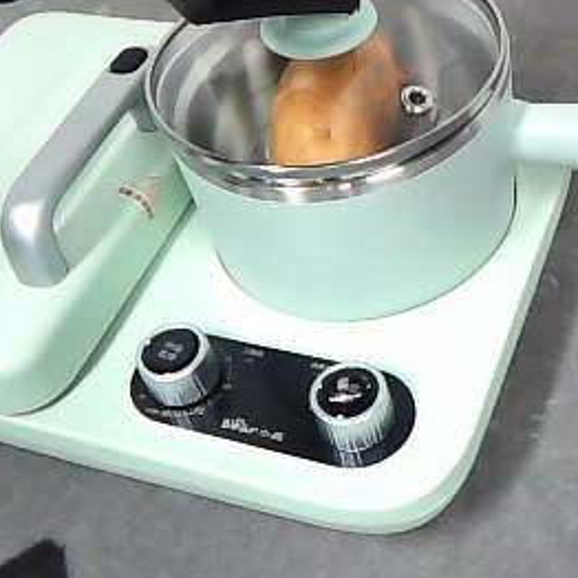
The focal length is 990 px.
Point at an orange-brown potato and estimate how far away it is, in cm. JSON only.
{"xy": [332, 106], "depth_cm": 42.6}
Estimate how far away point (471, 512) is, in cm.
44.7
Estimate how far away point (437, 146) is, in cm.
39.5
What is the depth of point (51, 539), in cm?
47.4
